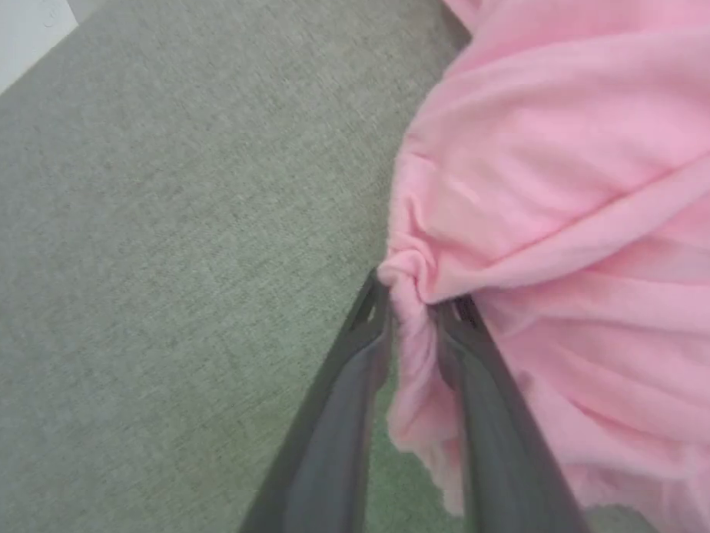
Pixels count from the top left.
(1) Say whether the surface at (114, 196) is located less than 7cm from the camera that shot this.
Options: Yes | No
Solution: No
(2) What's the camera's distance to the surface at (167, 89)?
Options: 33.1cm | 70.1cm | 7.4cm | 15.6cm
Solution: 15.6cm
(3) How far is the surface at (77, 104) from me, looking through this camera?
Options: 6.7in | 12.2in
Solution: 6.7in
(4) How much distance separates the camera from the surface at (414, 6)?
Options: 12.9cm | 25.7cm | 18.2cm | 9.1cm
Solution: 12.9cm
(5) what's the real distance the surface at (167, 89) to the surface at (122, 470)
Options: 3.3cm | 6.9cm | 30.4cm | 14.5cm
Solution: 14.5cm
